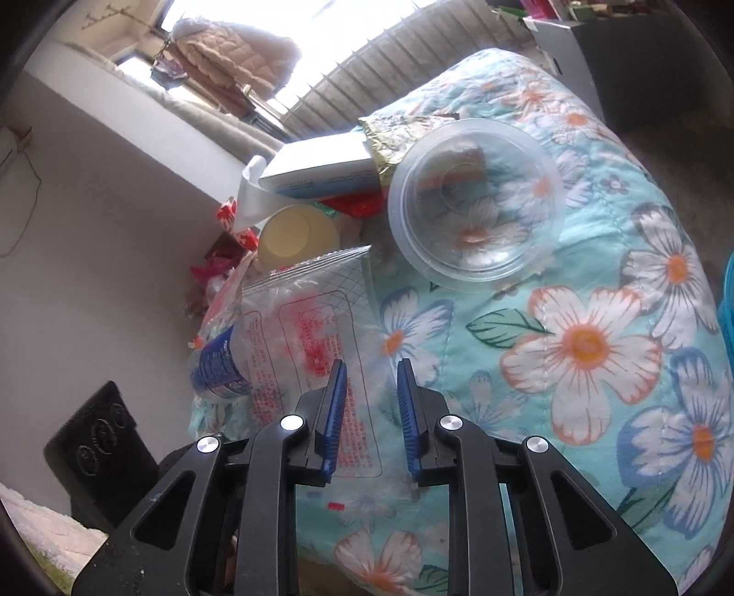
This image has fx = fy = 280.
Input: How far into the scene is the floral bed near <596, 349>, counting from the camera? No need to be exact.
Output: Looks like 9 centimeters.
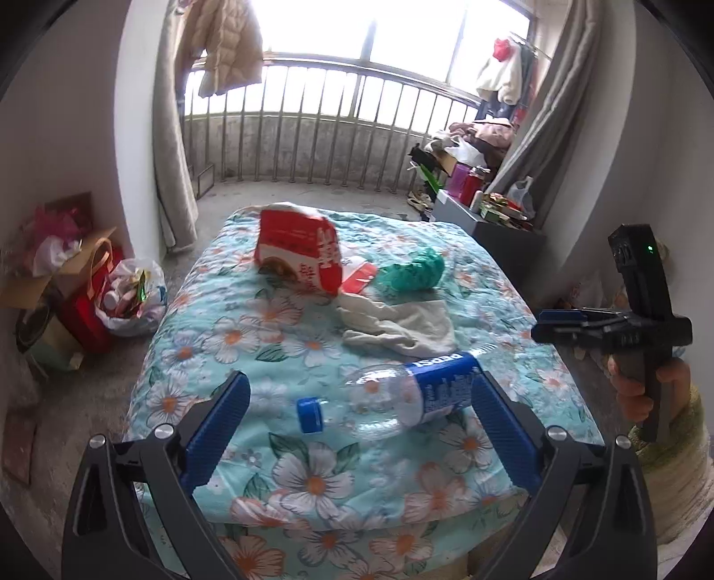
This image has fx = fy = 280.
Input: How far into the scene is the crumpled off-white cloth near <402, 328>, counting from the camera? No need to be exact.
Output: Looks like 35 centimeters.
